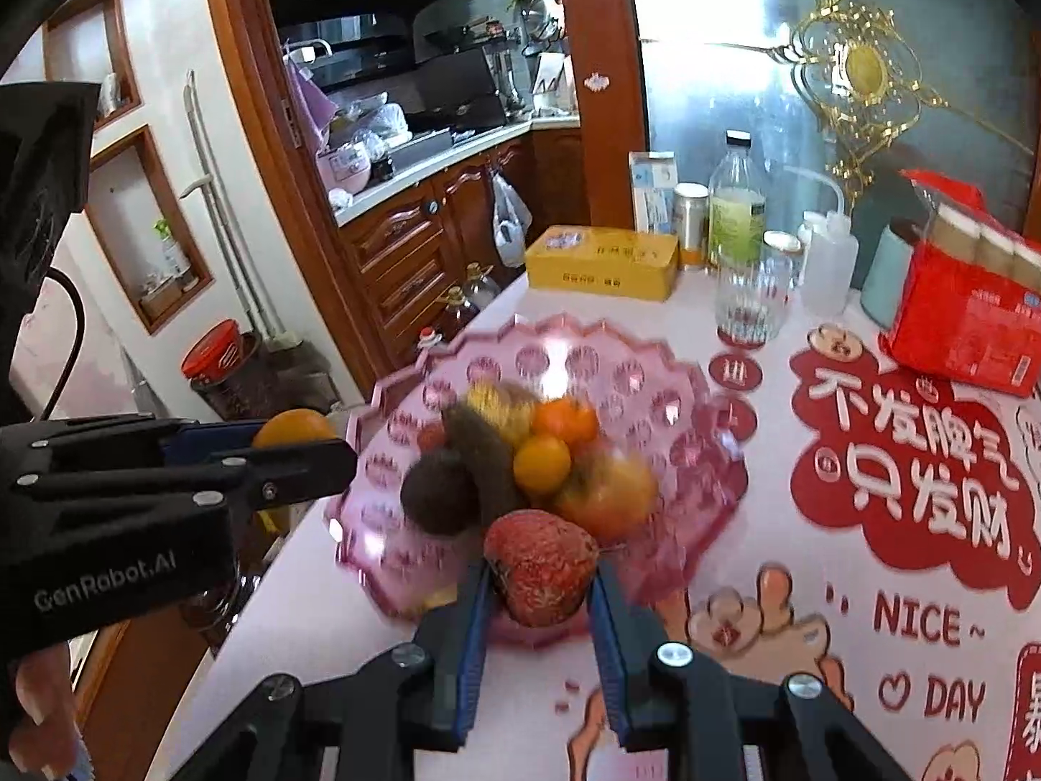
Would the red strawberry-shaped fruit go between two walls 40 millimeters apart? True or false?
True
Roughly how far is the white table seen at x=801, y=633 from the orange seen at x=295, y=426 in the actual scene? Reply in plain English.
The 3D distance between the white table and the orange comes to 304 millimeters.
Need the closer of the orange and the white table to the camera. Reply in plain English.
The nearer to the camera, of the orange and the white table, is the orange.
